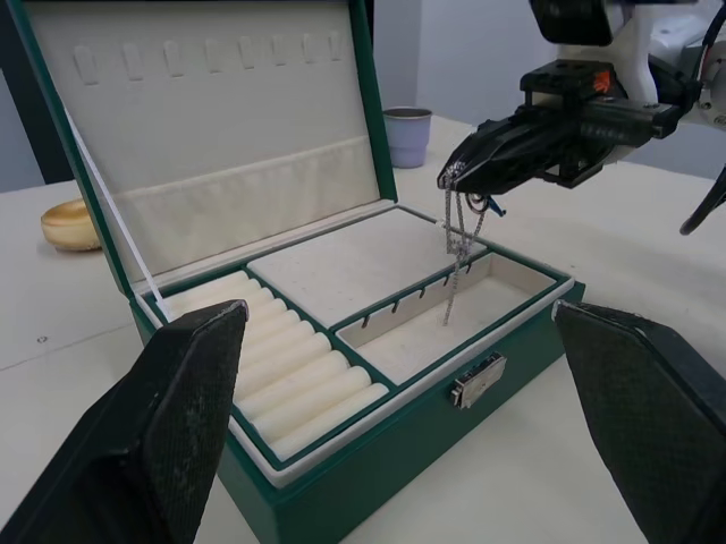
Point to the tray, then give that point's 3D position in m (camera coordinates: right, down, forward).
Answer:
(342, 272), at (-0.015, 0.002, 0.314)

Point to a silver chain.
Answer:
(454,244)

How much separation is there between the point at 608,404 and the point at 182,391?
73mm

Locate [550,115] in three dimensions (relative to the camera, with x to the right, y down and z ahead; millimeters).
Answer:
(97, -81, 231)

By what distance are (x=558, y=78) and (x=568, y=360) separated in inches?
7.29

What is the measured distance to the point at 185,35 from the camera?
29.1cm

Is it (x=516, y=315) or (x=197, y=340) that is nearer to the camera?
(x=197, y=340)

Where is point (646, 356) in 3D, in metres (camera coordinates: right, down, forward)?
(0.045, 0.014, 0.071)

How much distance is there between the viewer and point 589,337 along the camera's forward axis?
0.287ft

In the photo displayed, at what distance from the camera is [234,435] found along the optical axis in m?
0.186

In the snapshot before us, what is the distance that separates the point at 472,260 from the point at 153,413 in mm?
282

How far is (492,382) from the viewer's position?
9.49 inches

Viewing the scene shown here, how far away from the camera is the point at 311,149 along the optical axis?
14.37 inches

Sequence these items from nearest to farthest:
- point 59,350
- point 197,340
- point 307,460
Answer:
1. point 197,340
2. point 307,460
3. point 59,350

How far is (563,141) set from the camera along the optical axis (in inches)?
8.90

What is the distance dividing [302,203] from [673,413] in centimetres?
33.0

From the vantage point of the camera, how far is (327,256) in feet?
1.092

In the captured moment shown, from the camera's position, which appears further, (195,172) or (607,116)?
(195,172)

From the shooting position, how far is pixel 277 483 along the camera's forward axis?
16.4 cm
